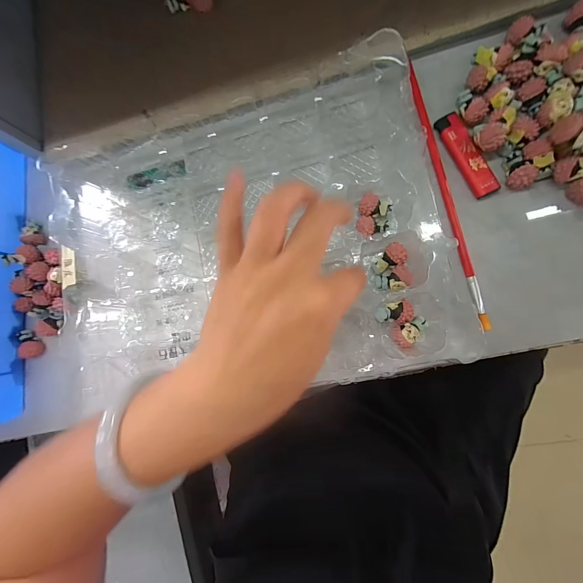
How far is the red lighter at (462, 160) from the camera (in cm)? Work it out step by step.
Opposite edges: (443, 116), (489, 194)
Actual size across the line of sight ≈ 7.7 cm
Size in the image = √((489 − 443)² + (194 − 116)²) = 91 px
Focal length ≈ 280 px
Distance = focal length × actual size ÷ size in the image = 280 × 7.7 ÷ 91 = 23.7 cm
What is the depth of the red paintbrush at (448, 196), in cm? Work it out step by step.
Opposite edges: (410, 73), (487, 332)
Actual size across the line of sight ≈ 23.2 cm
Size in the image = √((487 − 410)² + (332 − 73)²) = 270 px
Distance = focal length × actual size ÷ size in the image = 280 × 23.2 ÷ 270 = 24.1 cm
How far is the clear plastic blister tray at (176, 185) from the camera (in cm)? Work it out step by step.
Opposite edges: (64, 291), (437, 193)
Actual size across the line of sight ≈ 35.2 cm
Size in the image = √((437 − 64)² + (291 − 193)²) = 386 px
Distance = focal length × actual size ÷ size in the image = 280 × 35.2 ÷ 386 = 25.5 cm
